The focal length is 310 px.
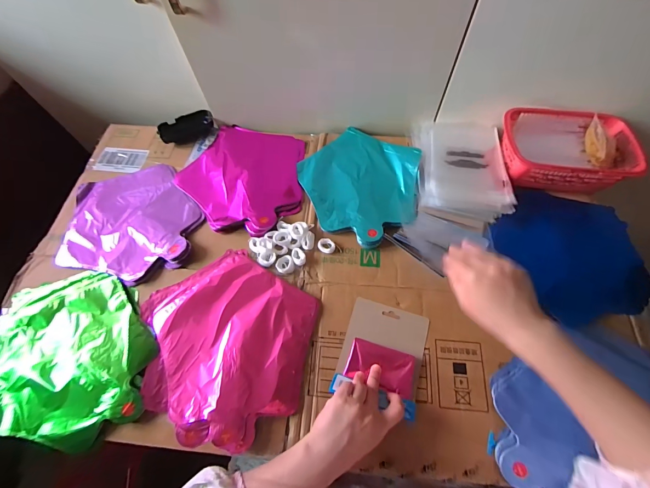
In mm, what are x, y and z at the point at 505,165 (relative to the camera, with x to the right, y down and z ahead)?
(333, -145, 571)

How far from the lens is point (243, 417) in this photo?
16.23 inches

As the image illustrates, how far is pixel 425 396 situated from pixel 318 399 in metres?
0.149

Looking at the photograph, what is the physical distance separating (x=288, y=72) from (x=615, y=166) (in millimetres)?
631

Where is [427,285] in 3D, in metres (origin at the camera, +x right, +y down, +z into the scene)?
(0.163, 0.067, 0.490)

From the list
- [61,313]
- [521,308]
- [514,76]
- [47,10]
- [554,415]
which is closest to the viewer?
[521,308]

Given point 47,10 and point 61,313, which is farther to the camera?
point 47,10

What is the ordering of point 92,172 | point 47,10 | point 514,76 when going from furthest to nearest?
point 47,10 → point 92,172 → point 514,76

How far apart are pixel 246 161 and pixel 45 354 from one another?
449 millimetres

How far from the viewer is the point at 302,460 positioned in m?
0.348

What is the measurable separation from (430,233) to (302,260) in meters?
0.219

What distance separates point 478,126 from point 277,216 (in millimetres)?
450

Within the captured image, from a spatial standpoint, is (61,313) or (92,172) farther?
(92,172)

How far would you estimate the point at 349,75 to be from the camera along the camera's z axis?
637 mm

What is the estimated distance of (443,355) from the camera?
0.455 m

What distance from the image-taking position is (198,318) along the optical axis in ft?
1.568

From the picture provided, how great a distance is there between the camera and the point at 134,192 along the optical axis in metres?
0.583

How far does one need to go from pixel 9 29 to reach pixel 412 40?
944mm

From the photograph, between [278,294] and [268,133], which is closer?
[278,294]

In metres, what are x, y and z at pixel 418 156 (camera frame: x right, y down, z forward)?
(0.177, -0.165, 0.583)

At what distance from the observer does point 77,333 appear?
1.570ft

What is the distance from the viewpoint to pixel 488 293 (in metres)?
0.340

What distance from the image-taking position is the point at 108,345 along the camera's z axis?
458 millimetres
